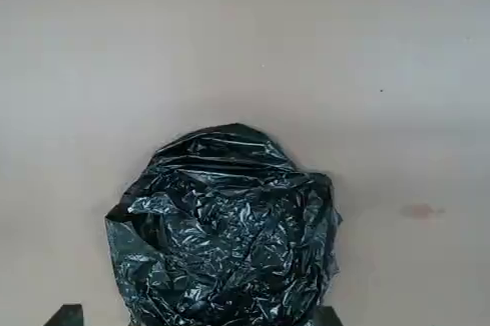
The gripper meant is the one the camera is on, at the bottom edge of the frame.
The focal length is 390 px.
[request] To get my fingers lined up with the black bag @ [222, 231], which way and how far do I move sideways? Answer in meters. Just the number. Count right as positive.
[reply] 0.004
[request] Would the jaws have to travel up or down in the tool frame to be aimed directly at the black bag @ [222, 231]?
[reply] down
